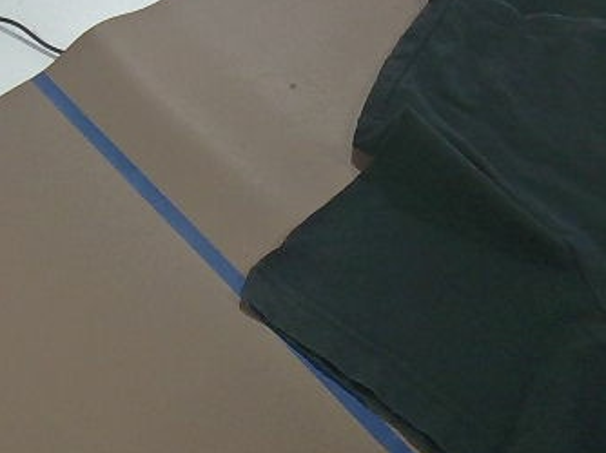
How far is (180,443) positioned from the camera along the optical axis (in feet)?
1.37

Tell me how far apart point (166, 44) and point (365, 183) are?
16.7cm

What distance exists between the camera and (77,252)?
0.47m

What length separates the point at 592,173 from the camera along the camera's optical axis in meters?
0.52

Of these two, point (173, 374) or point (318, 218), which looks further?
point (318, 218)

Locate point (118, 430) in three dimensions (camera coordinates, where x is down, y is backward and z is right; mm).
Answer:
(104, -419, -93)

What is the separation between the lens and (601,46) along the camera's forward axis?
0.57 meters

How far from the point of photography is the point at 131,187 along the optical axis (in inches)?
19.53

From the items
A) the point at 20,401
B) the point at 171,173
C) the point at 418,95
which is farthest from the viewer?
the point at 418,95

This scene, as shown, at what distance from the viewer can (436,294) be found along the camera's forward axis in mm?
469

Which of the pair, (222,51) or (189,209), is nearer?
(189,209)

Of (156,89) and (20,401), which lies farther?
(156,89)

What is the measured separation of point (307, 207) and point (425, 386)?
125 millimetres

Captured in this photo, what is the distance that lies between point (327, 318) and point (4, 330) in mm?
175

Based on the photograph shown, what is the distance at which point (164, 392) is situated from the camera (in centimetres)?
43.1

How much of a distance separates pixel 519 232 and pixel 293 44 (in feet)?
0.64

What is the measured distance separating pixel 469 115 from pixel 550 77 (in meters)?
0.06

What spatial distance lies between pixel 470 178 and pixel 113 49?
24.3 cm

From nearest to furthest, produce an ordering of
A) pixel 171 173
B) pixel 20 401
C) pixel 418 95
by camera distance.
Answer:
pixel 20 401, pixel 171 173, pixel 418 95

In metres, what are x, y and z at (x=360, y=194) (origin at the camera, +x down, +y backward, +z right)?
(-0.019, -0.503, 0.033)

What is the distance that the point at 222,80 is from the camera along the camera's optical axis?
0.54 metres

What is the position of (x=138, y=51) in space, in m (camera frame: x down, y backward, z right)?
(-0.116, -0.551, -0.108)

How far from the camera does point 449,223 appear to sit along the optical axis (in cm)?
49.2
